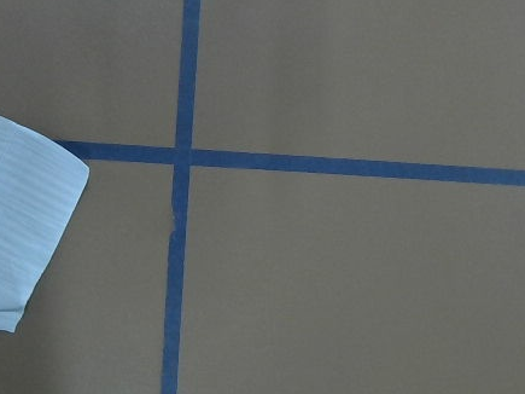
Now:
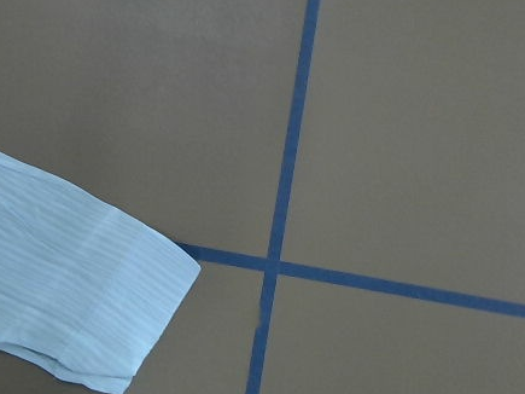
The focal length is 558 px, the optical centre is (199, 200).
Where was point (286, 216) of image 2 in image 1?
[193, 93]
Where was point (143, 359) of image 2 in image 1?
[33, 286]
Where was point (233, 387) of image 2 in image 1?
[149, 305]
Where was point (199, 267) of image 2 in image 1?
[87, 167]
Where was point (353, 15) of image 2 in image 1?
out of view
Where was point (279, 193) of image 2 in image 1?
[181, 65]
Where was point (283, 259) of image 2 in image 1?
[194, 146]
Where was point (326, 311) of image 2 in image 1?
[253, 203]
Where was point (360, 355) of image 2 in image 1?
[299, 251]
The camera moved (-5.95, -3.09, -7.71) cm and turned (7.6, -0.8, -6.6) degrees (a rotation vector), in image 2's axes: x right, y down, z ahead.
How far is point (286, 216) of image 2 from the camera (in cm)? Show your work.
Same point in image 1: (193, 93)
Lens distortion: small
Without the rotation = (193, 93) rotated by (-7.6, 0.8, 6.6) degrees = (209, 169)
Disparity in x = 209 - 286 = -77 px
Pixels from centre = 209 - 199 = 10 px
Depth = (focal length * move right - pixels from centre * move ahead) / disparity = (558 * (-5.95) - 10 * (-7.71)) / (-77) = (-3320.1 - (-77.1)) / (-77) = -3243 / (-77) = 42.1 cm
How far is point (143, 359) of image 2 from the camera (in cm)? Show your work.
Same point in image 1: (33, 286)
Lens distortion: small
Without the rotation = (33, 286) rotated by (-7.6, 0.8, 6.6) degrees = (24, 343)
Disparity in x = 24 - 143 = -119 px
Pixels from centre = 24 - 199 = -175 px
Depth = (focal length * move right - pixels from centre * move ahead) / disparity = (558 * (-5.95) - (-175) * (-7.71)) / (-119) = (-3320.1 - 1349.25) / (-119) = -4669.35 / (-119) = 39.2 cm
